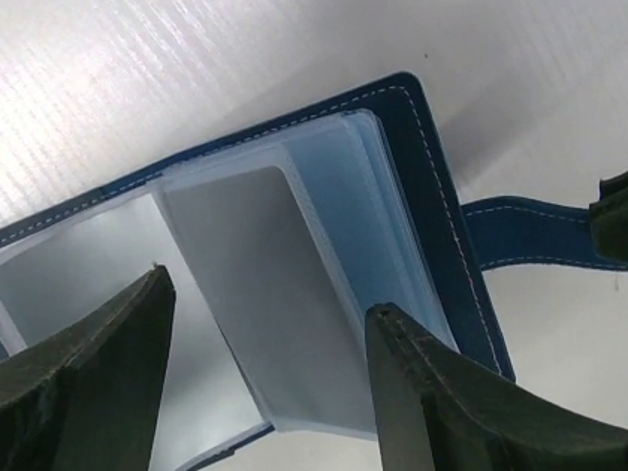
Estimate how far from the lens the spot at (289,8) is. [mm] 175
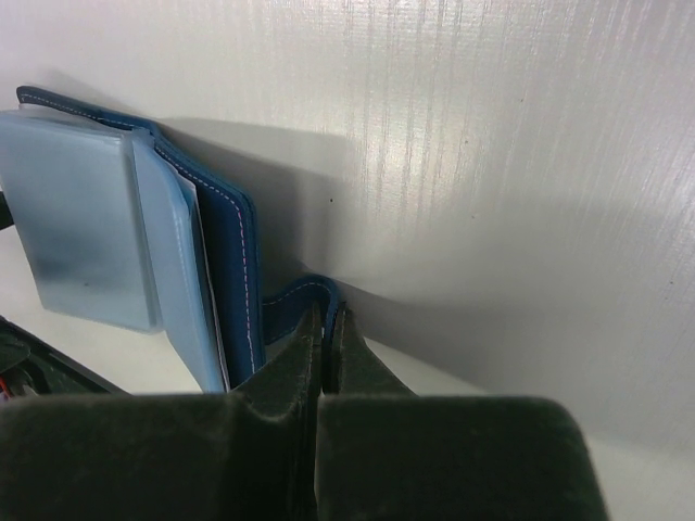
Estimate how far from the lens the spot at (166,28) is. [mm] 132
